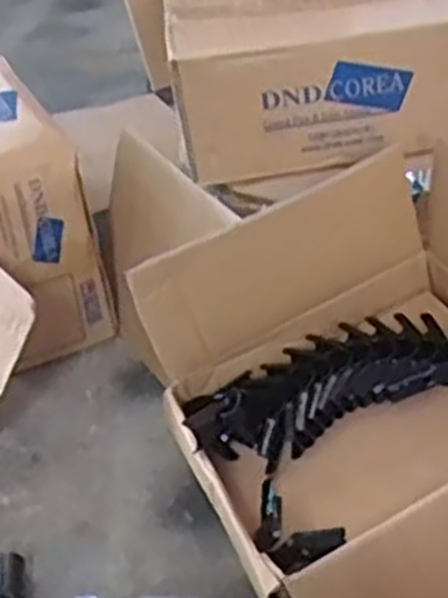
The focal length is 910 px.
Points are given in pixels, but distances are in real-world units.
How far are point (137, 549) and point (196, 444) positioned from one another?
156 mm

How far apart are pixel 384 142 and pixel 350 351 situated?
228mm

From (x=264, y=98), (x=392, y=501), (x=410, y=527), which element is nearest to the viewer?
(x=410, y=527)

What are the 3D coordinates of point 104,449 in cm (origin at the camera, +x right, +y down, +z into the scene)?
(-13.6, 17.4, 106.7)

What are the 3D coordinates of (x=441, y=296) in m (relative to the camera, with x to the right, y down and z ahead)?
(0.246, -0.002, 1.010)

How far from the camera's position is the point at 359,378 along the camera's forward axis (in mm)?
905

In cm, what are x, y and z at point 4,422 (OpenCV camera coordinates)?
(-25.7, 14.7, 110.9)

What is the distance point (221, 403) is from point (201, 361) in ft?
0.216

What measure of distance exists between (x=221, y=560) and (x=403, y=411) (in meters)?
0.233

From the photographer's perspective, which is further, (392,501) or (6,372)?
(6,372)

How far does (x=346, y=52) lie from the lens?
91.9 centimetres

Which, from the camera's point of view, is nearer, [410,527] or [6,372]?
[410,527]

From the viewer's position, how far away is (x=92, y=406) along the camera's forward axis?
44.37 inches

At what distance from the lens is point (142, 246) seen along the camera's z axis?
1.172m

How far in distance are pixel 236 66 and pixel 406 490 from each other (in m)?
0.442

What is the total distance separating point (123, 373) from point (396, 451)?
1.463ft

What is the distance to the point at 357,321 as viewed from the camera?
99.4 cm

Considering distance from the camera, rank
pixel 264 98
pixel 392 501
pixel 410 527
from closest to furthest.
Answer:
pixel 410 527 → pixel 392 501 → pixel 264 98

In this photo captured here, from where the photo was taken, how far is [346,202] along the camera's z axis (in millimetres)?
999

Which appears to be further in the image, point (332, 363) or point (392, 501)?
point (332, 363)

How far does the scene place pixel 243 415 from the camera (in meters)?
0.887

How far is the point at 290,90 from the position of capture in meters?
0.927

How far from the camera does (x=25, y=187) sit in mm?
1056
